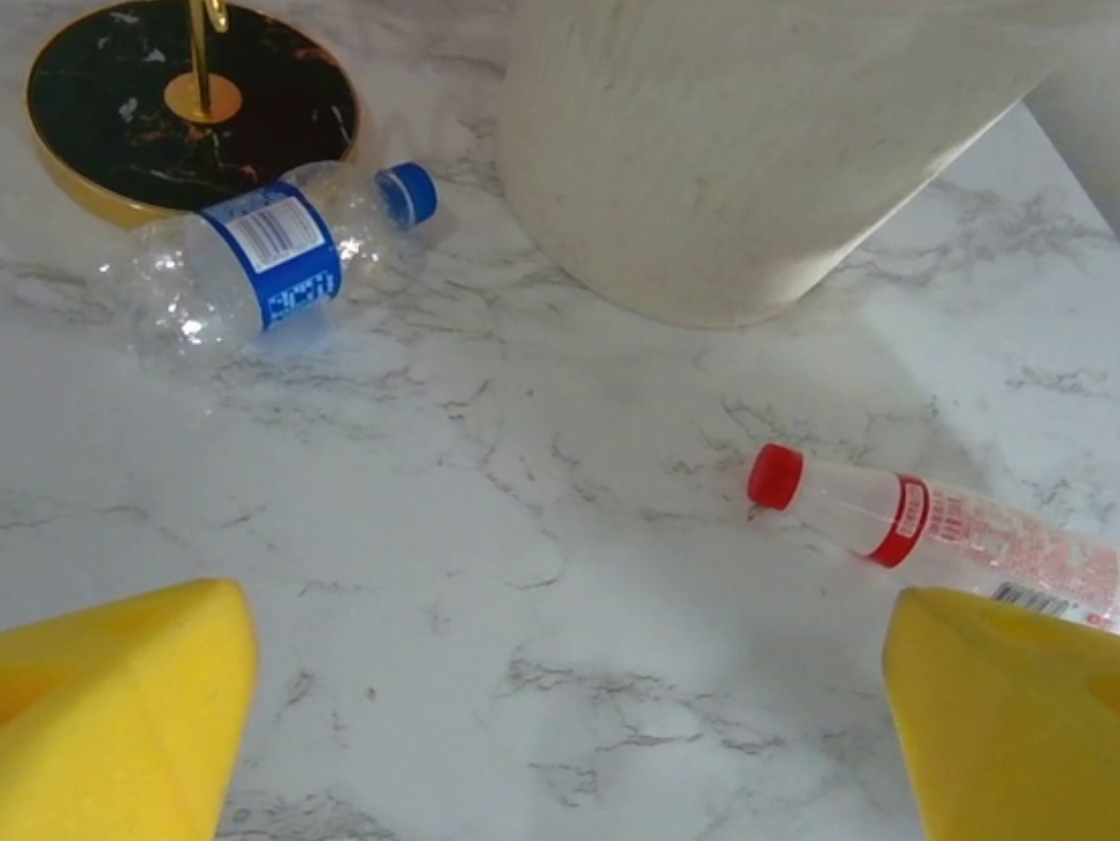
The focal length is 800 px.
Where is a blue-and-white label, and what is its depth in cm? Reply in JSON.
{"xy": [274, 230], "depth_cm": 32.7}
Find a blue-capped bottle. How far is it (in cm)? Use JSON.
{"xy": [211, 278], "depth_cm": 31.3}
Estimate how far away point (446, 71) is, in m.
0.49
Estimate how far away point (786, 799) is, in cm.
32.7
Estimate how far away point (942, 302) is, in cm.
51.6
